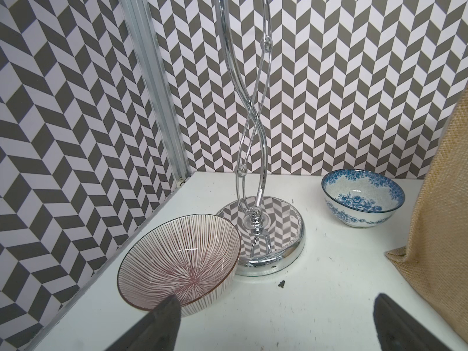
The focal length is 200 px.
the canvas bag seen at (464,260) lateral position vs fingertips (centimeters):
right: 17.9
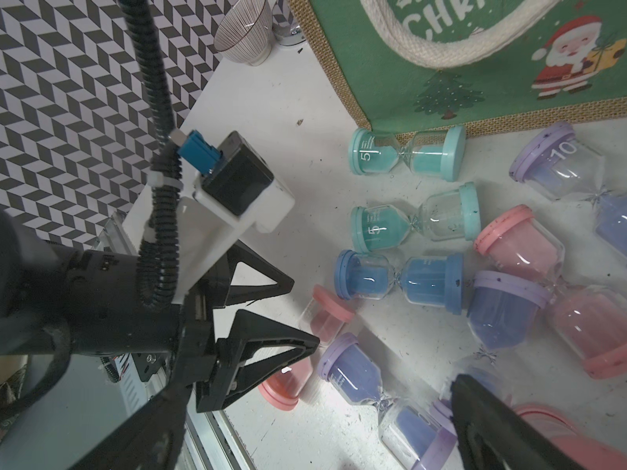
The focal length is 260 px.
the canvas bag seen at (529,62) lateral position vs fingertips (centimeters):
right: 15.6
